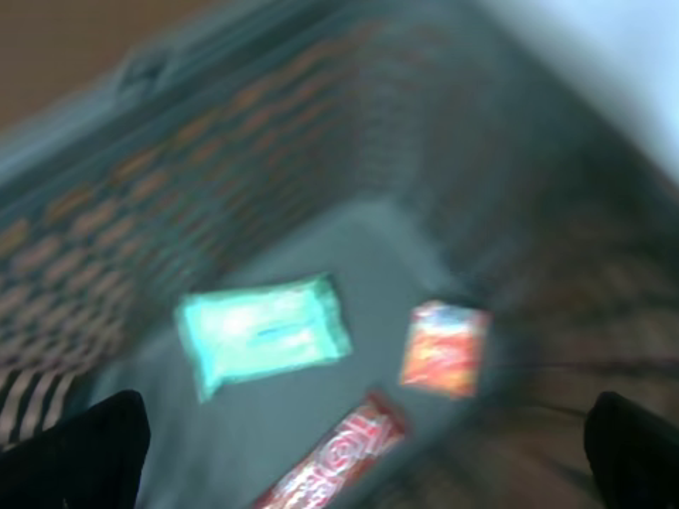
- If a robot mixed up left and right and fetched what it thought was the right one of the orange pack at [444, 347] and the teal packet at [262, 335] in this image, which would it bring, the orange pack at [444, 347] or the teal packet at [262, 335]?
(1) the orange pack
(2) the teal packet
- 2
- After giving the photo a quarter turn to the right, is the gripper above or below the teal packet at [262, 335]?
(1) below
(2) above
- 1
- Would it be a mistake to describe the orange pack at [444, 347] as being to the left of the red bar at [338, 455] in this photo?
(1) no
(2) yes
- 2
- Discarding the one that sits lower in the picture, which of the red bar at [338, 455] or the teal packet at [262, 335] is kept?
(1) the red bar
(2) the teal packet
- 2
